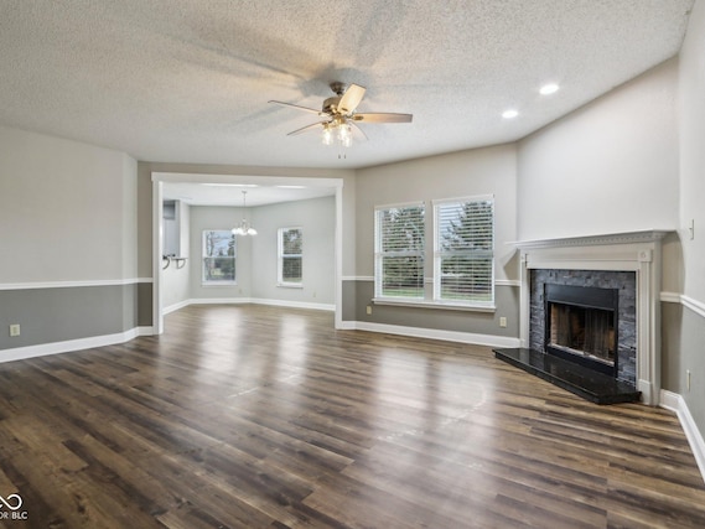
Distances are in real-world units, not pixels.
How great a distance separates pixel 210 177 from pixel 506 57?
4743mm

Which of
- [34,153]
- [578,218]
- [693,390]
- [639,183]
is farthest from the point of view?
[34,153]

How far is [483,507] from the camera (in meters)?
1.72

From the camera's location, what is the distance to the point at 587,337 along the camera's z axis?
12.2 ft

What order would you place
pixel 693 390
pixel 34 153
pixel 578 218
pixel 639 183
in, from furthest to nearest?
pixel 34 153 → pixel 578 218 → pixel 639 183 → pixel 693 390

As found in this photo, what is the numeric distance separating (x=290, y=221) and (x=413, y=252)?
15.6ft

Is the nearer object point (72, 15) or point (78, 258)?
point (72, 15)

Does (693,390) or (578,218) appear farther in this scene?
(578,218)

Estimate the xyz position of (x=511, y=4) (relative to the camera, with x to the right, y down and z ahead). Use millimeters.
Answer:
(969, -1585, 2236)

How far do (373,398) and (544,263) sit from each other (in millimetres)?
2505

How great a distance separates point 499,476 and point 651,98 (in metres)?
3.15

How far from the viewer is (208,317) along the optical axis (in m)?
7.87

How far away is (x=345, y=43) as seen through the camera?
265cm

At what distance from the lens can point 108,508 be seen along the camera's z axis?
1.79m

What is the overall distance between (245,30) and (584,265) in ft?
11.6

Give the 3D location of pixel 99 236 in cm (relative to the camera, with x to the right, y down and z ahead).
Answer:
(-345, -39, 525)

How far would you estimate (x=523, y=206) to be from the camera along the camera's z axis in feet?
15.3

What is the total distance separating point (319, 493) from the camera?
1.85 m

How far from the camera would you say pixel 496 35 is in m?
2.55

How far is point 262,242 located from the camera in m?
10.2

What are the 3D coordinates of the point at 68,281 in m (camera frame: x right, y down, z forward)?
(-3.66, 0.22, 4.98)

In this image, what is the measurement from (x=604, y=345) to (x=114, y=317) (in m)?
6.11
